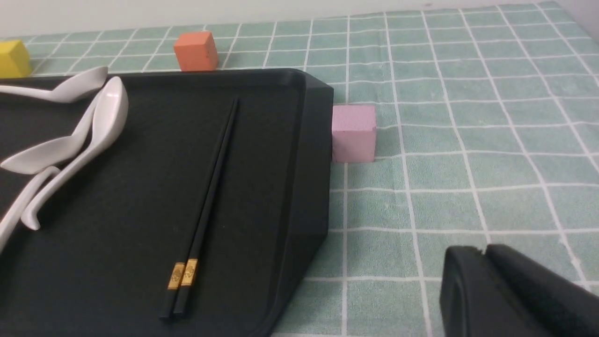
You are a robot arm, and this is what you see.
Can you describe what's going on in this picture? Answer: A black tray holding white spoons and a pair of dark sticks with gold bands sits on a pale green surface with a grid of lines, with a few colored cubes around it and part of a dark gripper in the corner.
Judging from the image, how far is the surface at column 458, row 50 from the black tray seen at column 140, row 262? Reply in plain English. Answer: They're about 15.2in apart.
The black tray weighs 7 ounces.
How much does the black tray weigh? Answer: The black tray weighs 7 ounces.
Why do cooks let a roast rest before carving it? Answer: Resting helps the meat hold on to its juices when it's cut.
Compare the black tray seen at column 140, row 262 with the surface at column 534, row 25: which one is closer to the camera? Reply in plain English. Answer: The black tray seen at column 140, row 262 sits closer.
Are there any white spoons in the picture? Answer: Yes, there are.
